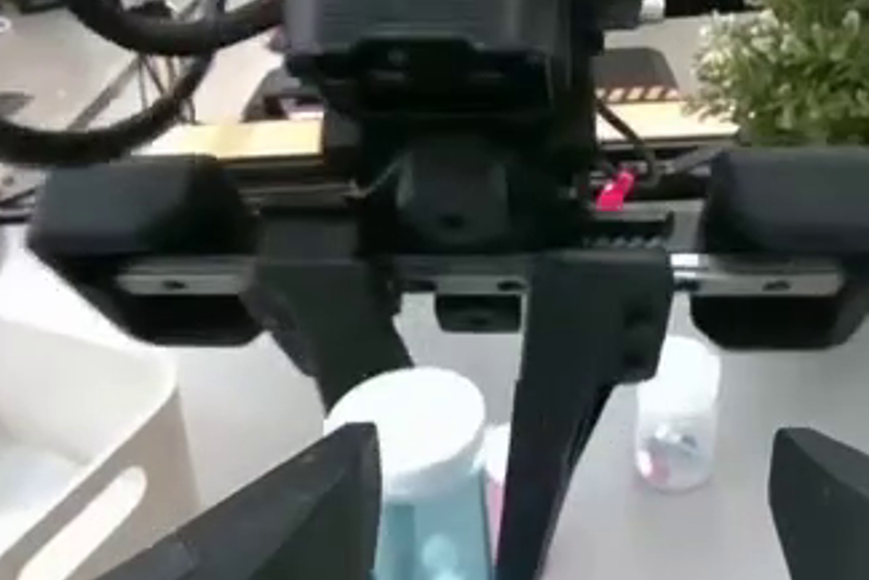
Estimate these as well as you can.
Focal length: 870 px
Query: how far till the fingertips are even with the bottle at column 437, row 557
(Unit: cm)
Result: 2.8
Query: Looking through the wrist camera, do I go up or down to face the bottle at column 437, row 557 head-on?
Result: down
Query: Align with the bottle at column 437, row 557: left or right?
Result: left
